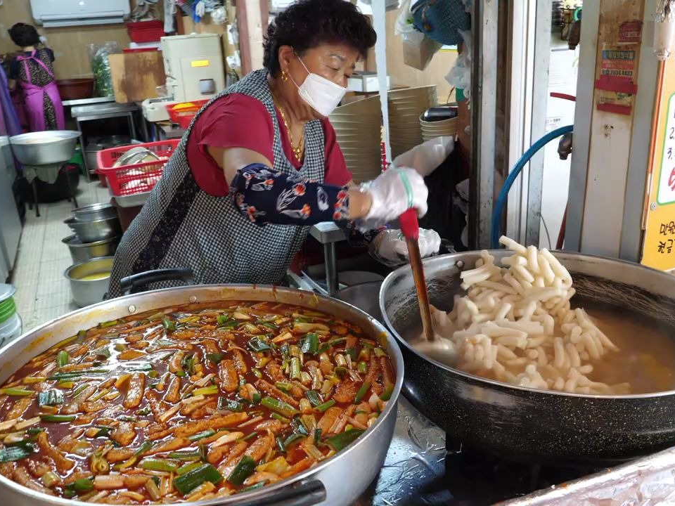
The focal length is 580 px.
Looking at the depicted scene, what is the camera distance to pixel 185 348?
56.0 inches

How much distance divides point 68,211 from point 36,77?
191 cm

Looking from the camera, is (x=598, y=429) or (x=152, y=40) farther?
(x=152, y=40)

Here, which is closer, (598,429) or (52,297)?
(598,429)

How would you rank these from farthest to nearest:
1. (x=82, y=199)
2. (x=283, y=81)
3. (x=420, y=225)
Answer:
(x=82, y=199) → (x=420, y=225) → (x=283, y=81)

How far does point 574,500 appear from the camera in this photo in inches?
39.7

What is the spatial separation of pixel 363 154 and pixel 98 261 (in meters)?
2.80

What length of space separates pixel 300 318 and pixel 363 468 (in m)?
0.61

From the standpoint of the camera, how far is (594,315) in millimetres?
1554

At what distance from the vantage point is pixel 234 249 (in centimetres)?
191

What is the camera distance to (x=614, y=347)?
54.4 inches

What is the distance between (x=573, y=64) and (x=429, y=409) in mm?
1970

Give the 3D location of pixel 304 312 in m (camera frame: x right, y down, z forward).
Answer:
(-0.09, 0.16, 1.54)

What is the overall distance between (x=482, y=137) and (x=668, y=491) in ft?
4.66

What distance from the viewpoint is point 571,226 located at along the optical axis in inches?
70.0

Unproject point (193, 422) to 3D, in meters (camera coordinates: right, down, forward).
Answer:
(-0.29, 0.34, 1.16)

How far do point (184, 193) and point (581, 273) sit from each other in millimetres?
1215

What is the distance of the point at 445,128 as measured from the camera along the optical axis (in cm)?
289

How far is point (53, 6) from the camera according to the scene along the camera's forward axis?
28.5 feet

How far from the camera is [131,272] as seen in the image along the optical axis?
203 cm

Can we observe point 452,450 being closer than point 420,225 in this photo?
Yes

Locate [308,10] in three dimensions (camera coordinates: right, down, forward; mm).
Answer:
(-89, -739, 1778)

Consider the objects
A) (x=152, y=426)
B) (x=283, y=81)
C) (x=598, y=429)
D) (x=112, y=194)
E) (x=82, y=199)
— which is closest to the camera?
(x=598, y=429)
